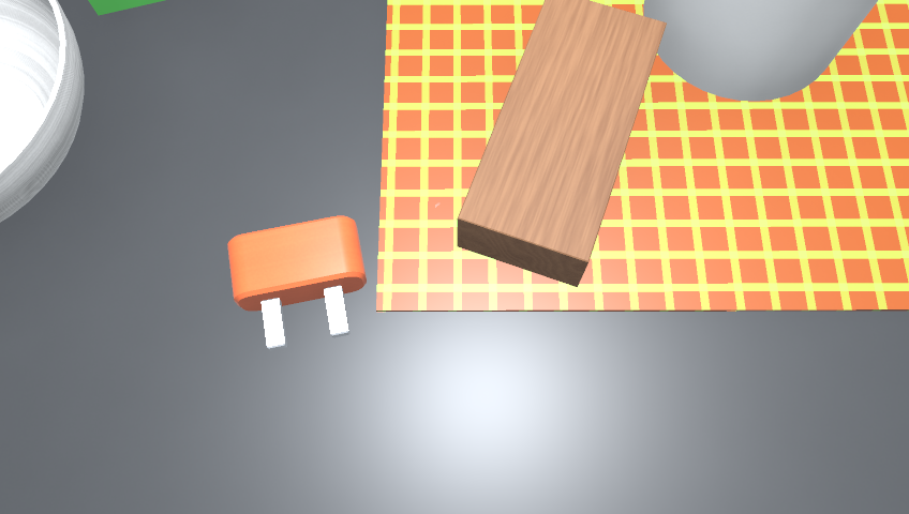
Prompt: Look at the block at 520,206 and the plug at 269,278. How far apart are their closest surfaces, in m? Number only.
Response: 0.035

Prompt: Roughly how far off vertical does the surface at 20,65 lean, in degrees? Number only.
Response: 55

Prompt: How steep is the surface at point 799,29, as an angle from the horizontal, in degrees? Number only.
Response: 90

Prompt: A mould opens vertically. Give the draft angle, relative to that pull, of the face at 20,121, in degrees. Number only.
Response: 90

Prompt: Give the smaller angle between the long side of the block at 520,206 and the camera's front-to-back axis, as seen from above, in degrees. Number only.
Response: 20

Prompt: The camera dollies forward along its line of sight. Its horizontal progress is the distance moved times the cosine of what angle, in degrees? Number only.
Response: 69

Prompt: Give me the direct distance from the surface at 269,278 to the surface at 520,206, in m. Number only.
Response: 0.089

